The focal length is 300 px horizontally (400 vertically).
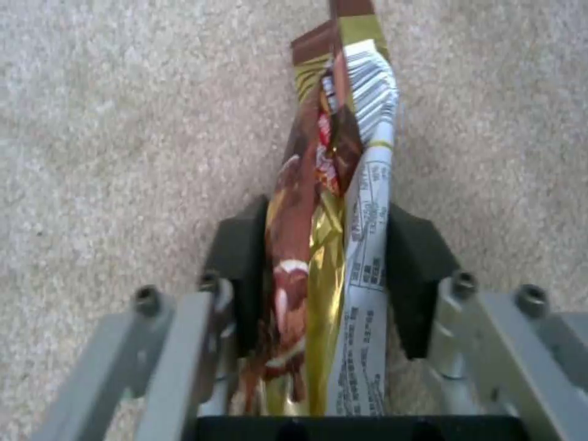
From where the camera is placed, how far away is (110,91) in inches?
5.73

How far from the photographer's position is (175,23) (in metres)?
0.15

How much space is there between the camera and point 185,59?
148 mm

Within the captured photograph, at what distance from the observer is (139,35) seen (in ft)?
0.50

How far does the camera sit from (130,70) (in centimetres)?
14.8

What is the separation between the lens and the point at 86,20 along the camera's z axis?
15.5 centimetres

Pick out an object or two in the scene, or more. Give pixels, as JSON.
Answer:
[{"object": "crumpled gold-and-brown foil snack wrapper", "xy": [325, 201]}, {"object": "beige carpeted floor", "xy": [92, 123]}]

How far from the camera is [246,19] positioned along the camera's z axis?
0.16 metres

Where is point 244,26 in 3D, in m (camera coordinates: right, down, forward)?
(-0.026, -0.075, 0.154)

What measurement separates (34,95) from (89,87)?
0.085 feet

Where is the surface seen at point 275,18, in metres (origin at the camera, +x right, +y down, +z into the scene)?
(-0.010, -0.079, 0.155)

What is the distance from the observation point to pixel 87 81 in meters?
0.15
